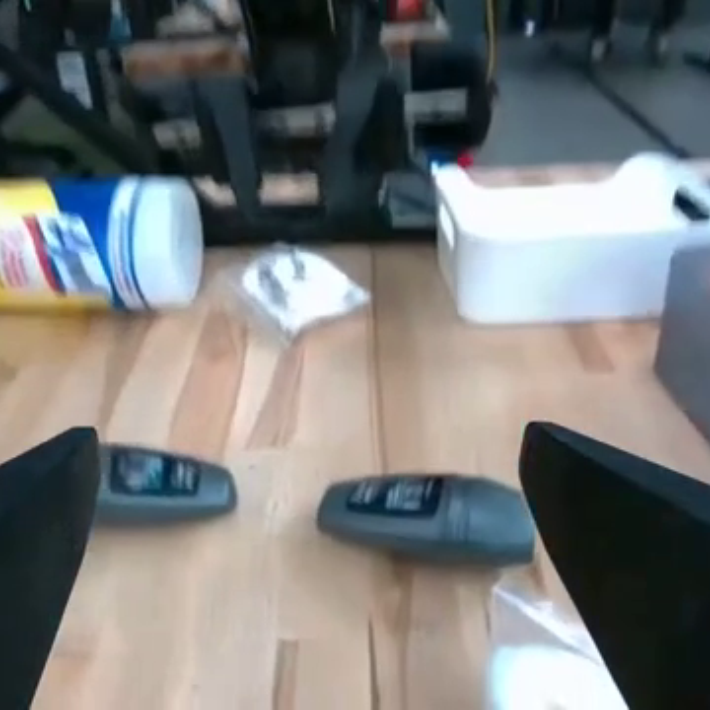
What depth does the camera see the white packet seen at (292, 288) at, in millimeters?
Depth: 507 mm.

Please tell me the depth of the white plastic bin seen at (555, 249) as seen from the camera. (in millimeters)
Close to 449 mm.

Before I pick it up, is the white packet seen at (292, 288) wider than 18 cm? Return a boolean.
false

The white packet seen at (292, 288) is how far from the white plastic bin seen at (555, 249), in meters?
I get 0.192 m.

